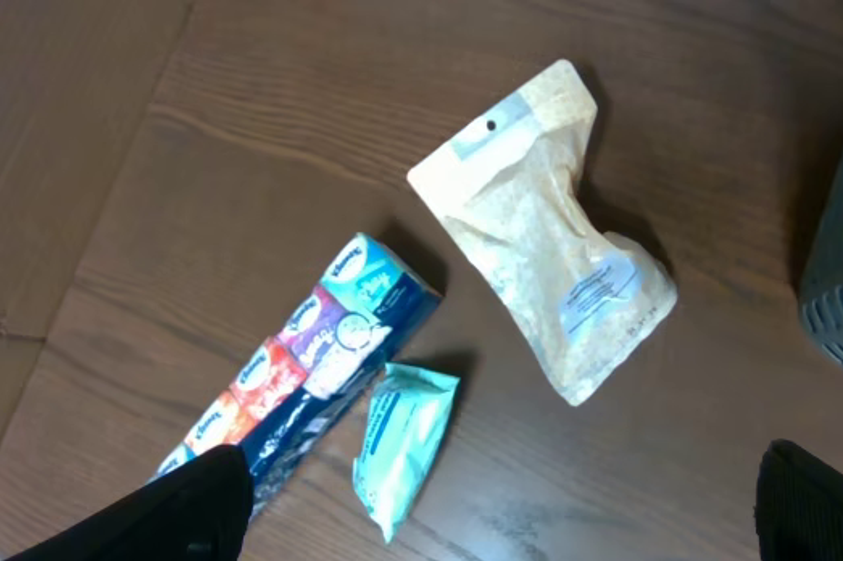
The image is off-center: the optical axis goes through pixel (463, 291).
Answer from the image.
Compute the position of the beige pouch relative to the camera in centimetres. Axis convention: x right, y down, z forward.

(8.2, -0.1, 36.1)

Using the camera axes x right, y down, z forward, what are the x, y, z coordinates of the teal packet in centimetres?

(-3.7, 7.6, 37.5)

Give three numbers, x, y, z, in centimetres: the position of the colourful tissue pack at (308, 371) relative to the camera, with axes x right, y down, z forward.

(-11.5, 5.9, 38.5)

